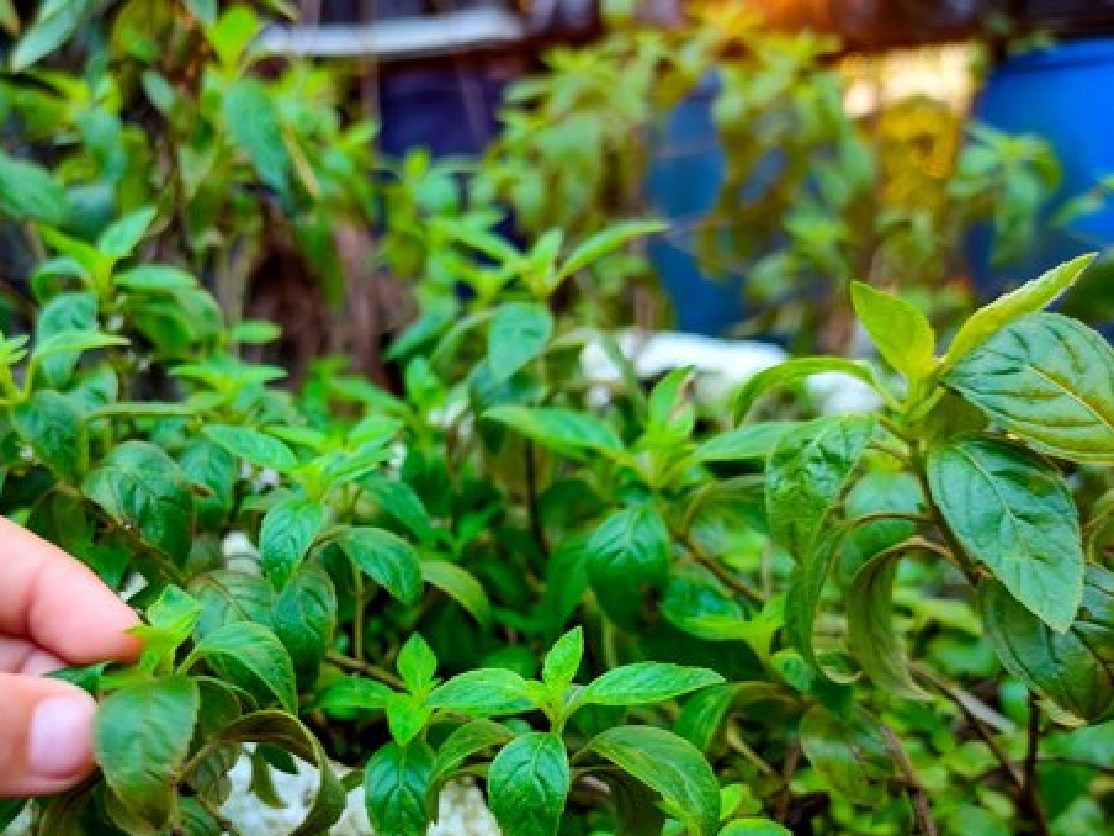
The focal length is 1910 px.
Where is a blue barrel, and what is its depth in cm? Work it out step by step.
Location: (691, 213)
Endpoints: (683, 99), (701, 331)
Span in pixels = √((701 − 683)² + (331 − 99)²) = 233 px
Physical span ≈ 35.0 cm
Depth = focal length × physical span / span in pixels = 1910 × 35.0 / 233 = 286.9 cm
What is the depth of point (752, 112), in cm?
204.0
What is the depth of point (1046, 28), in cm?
253.1
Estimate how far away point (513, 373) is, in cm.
123.3
